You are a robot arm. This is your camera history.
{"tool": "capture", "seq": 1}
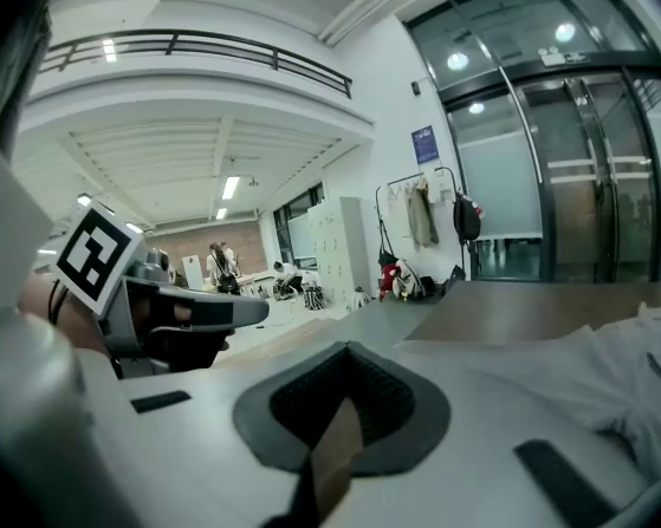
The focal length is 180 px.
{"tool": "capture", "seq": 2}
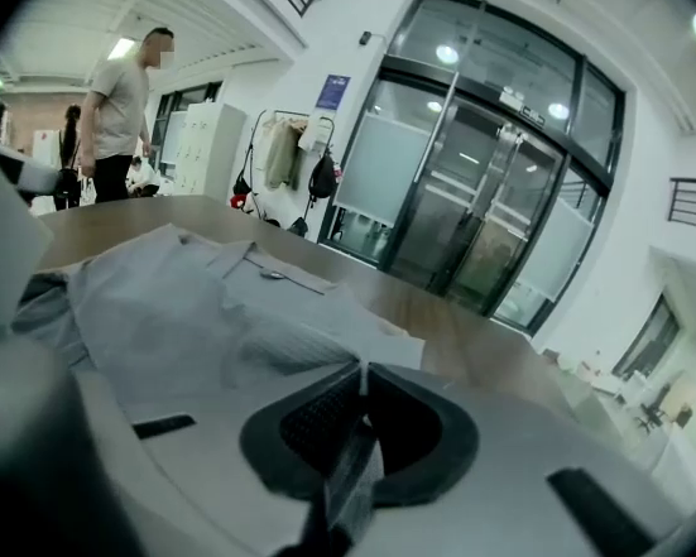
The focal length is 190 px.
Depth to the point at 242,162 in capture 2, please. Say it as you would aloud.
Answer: two hundred twenty-three centimetres
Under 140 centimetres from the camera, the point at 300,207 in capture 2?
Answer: nope
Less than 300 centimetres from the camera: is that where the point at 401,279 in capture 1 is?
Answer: yep
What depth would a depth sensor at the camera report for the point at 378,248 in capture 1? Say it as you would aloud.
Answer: two hundred seventy-one centimetres
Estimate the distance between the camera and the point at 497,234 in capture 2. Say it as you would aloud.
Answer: one hundred eighty-four centimetres
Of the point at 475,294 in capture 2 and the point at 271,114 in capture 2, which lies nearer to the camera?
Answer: the point at 271,114 in capture 2
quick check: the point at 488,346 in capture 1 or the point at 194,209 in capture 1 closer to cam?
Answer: the point at 488,346 in capture 1
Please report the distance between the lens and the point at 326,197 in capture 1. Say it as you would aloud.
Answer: three hundred forty-one centimetres
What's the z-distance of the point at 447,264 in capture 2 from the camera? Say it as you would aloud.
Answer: two hundred nineteen centimetres
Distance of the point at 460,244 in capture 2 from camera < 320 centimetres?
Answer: yep
